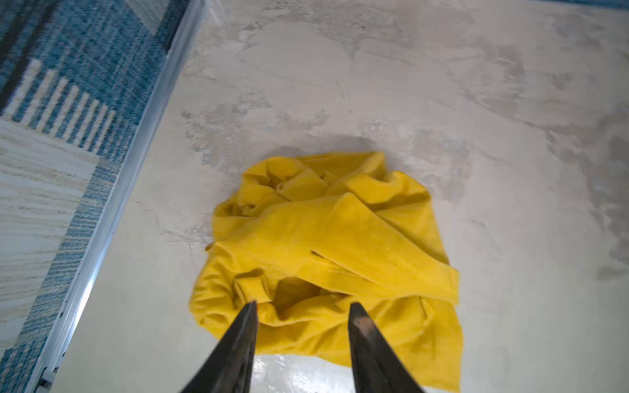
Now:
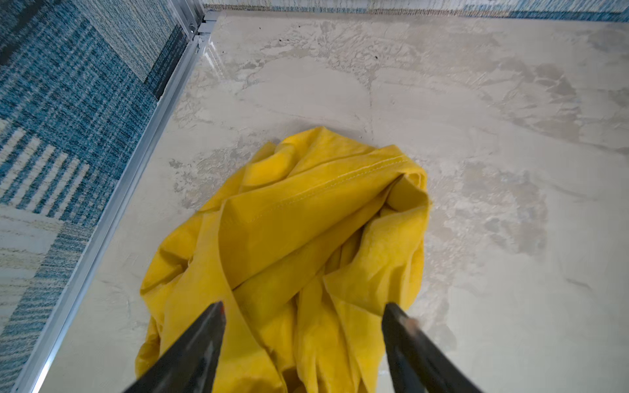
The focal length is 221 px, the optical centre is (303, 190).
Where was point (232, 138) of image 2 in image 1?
[232, 95]
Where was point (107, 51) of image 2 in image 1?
[123, 7]
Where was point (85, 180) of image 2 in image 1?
[112, 123]
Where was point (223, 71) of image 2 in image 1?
[226, 30]
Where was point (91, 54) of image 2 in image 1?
[110, 10]
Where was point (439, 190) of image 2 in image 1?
[393, 150]
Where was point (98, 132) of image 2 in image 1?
[120, 82]
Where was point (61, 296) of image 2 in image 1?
[102, 213]
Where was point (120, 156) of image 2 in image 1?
[138, 104]
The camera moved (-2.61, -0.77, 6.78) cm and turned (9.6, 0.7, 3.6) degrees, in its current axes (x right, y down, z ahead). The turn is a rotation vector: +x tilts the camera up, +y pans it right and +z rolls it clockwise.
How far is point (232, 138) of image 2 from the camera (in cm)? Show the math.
Match in image 1: (232, 95)
Lens distortion: small
Without the rotation = (232, 95) rotated by (-9.6, -0.7, -3.6) degrees = (228, 140)
Shift in x = 228 - 232 = -4 px, too small to triangulate
Depth by eye ~ 27.4 cm
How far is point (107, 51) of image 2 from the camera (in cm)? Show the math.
Match in image 1: (123, 7)
Lens distortion: small, but non-square pixels can throw off triangulation
Depth by eye ~ 28.7 cm
